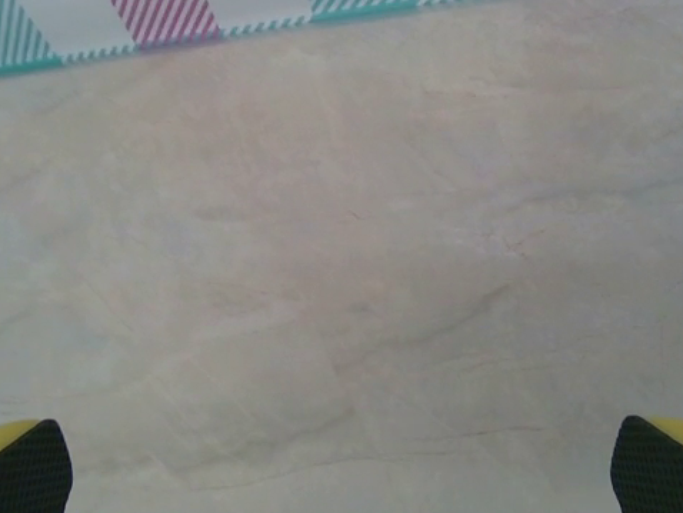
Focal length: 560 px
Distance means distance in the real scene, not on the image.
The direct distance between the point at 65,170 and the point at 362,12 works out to 0.259 m.
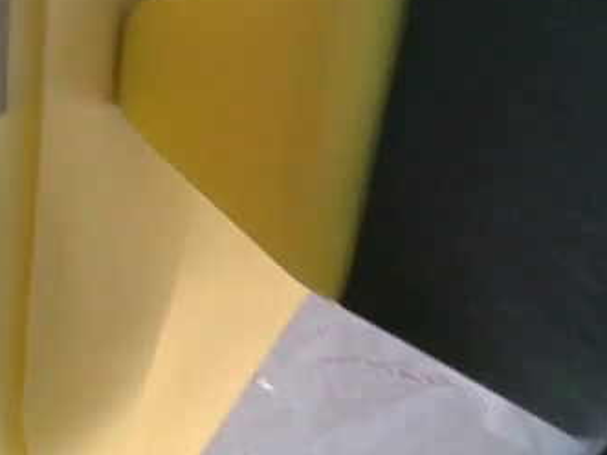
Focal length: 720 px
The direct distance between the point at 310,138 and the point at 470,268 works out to 0.020 m.
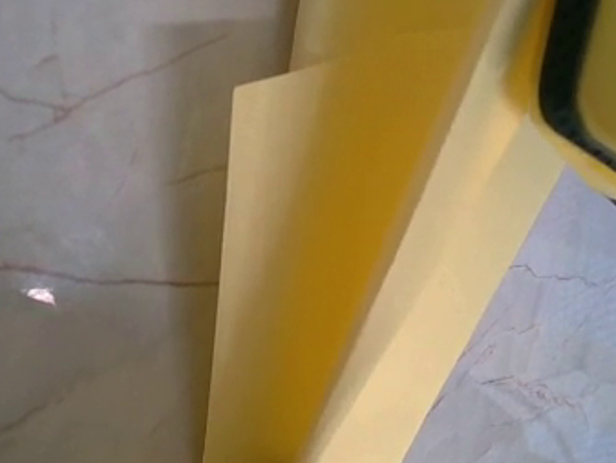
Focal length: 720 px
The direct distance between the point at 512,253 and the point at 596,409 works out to 0.132 m.
